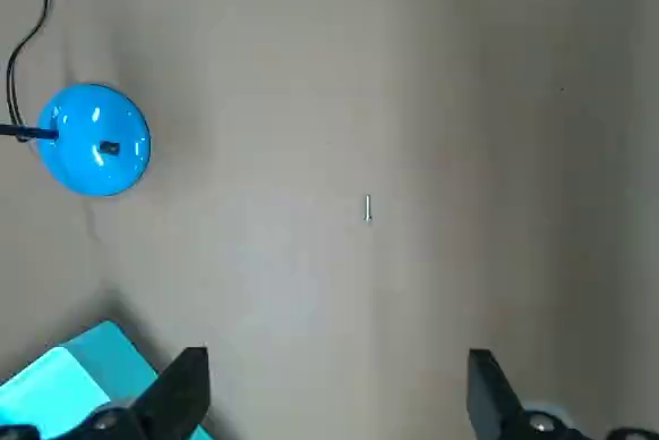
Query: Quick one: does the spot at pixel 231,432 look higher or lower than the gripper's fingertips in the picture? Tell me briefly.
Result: In the picture, the spot at pixel 231,432 appears lower than the gripper's fingertips.
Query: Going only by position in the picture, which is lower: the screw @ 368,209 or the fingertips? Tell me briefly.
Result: In the picture, the fingertips appear lower than the screw @ 368,209.
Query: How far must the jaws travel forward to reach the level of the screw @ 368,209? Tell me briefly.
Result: Approx. 42 centimetres.
